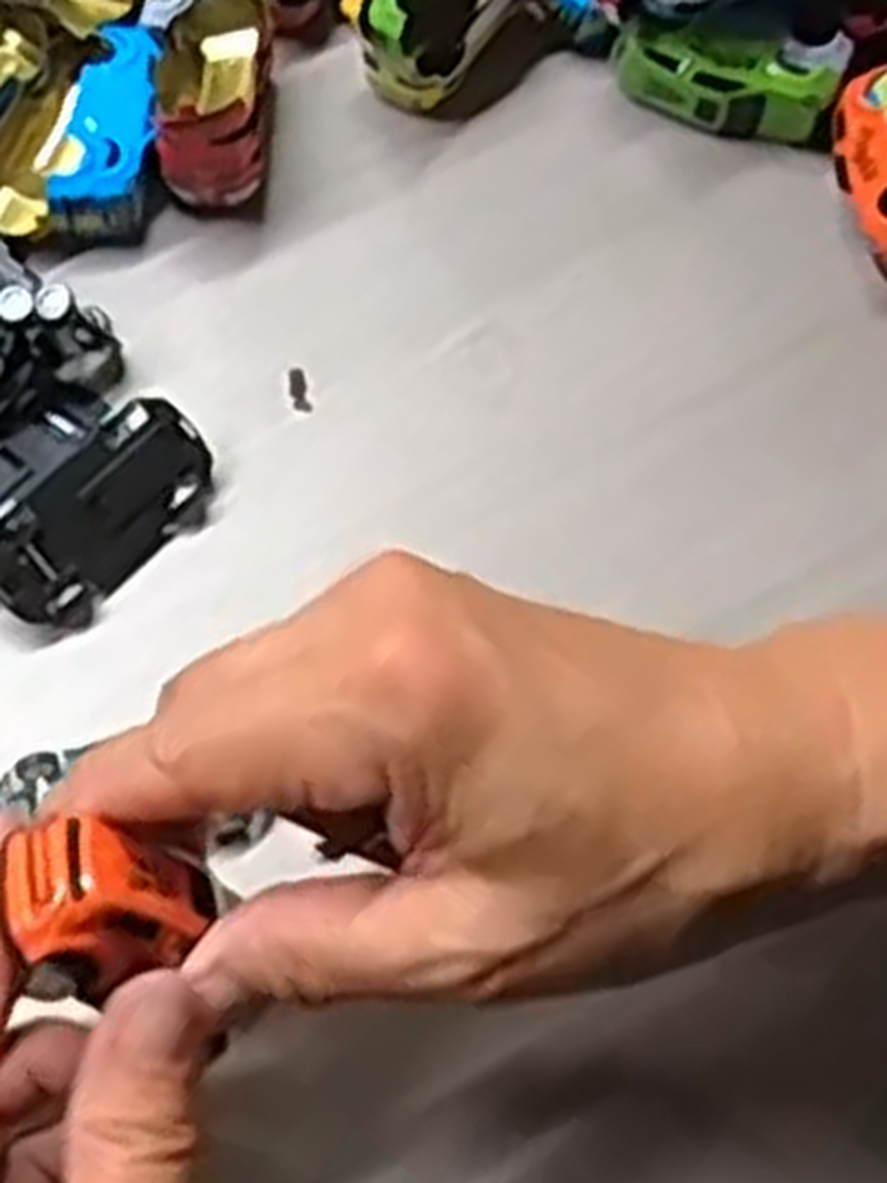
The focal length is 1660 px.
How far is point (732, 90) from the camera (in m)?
0.474
